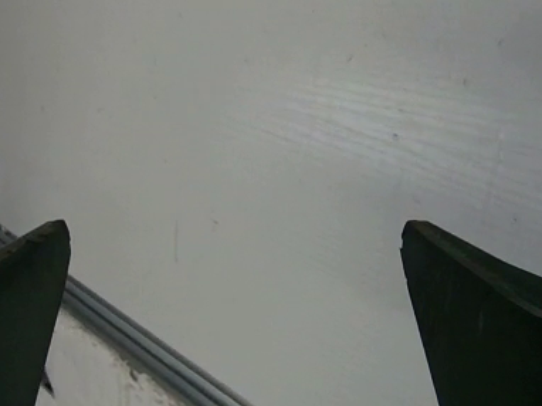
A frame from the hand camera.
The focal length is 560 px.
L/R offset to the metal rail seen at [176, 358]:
left 4.2 centimetres
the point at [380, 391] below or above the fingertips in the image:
below
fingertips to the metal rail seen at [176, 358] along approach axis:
7.1 centimetres
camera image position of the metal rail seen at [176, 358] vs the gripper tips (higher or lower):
lower
